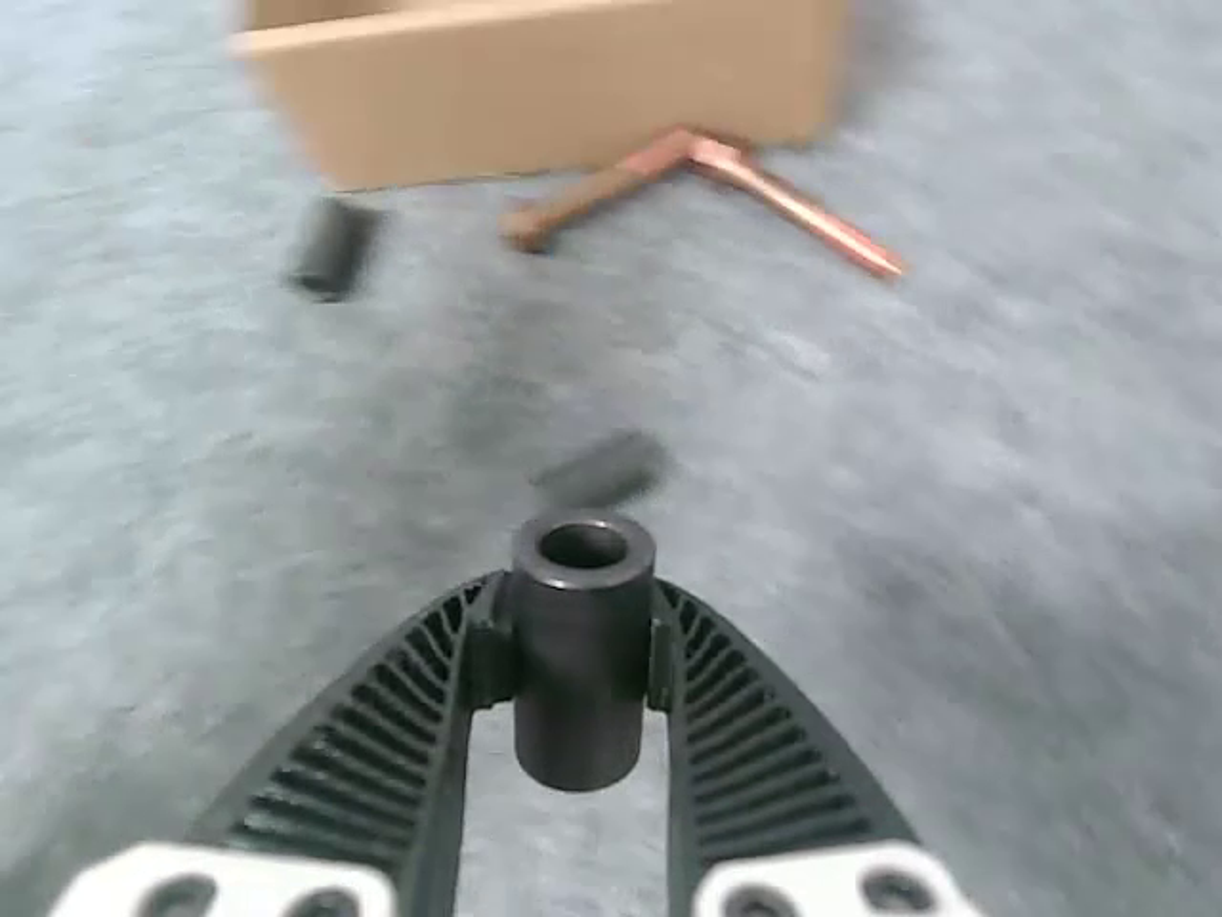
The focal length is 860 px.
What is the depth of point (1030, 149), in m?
0.282
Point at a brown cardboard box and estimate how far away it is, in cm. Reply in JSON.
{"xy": [396, 90], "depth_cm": 27.8}
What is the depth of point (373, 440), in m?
0.287
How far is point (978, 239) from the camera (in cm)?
27.4
